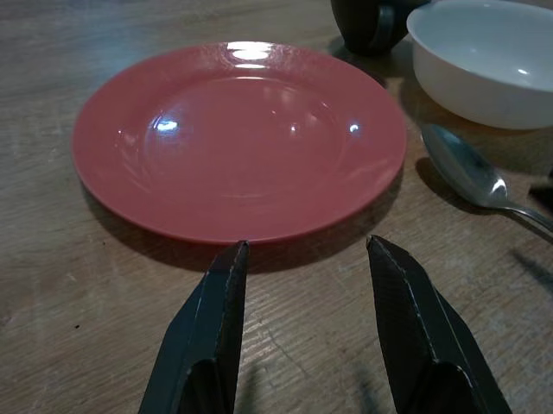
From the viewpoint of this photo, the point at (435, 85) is 244 mm away.
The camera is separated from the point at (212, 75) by 276 mm.
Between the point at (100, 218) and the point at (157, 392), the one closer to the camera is the point at (157, 392).
